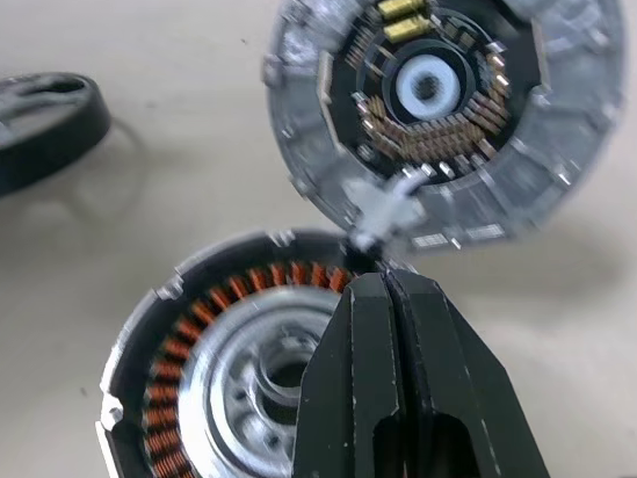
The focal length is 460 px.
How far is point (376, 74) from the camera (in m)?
0.125
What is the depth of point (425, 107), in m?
0.124
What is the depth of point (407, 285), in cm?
8.5
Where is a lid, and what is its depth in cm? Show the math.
Pixel: (470, 72)
Endpoints: (269, 105), (621, 105)
Size in the image = 621 − 269 = 352 px
Real size ≈ 9.0 cm
Depth = focal length × real size ÷ size in the image = 460 × 9.0 ÷ 352 = 11.8 cm
